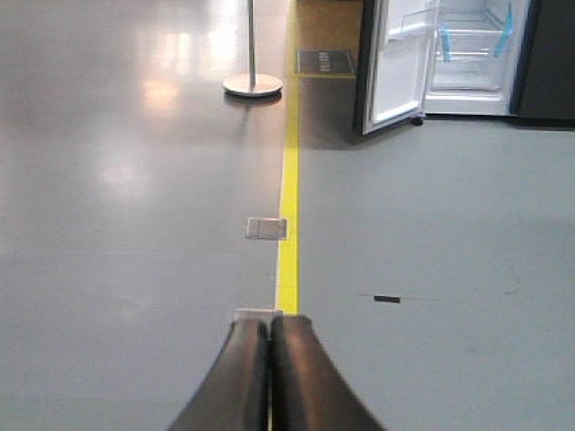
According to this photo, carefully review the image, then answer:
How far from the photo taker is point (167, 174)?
2.240 metres

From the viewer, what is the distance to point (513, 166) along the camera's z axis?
235.6 cm

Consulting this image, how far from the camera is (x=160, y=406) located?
1.329m

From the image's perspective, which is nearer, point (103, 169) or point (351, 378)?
point (351, 378)

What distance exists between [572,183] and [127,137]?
62.63 inches

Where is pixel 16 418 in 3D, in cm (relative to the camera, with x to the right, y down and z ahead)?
(-51.6, 38.6, 129.1)

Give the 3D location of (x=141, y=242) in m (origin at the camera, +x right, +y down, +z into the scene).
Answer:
(-0.406, 0.075, 1.854)

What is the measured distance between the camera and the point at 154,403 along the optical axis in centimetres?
133.2

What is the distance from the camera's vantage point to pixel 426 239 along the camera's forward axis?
6.254 feet

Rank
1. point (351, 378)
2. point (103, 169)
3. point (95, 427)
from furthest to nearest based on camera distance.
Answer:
point (103, 169)
point (351, 378)
point (95, 427)

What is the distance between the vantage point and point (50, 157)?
2350 millimetres

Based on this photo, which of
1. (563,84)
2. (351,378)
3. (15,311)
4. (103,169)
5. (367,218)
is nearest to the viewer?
(351,378)

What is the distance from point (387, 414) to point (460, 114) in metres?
1.713

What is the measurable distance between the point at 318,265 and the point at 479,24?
1.661 meters

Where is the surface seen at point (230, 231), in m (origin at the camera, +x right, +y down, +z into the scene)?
(-0.163, 0.046, 1.917)

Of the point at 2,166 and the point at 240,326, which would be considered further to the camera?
the point at 2,166

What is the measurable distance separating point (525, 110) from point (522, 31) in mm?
304

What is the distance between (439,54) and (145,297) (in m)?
1.643

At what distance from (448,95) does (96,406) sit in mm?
1955

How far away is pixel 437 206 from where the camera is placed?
2082mm

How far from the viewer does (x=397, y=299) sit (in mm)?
1654

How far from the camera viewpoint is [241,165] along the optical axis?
2.317 metres

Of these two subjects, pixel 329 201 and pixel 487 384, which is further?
pixel 329 201
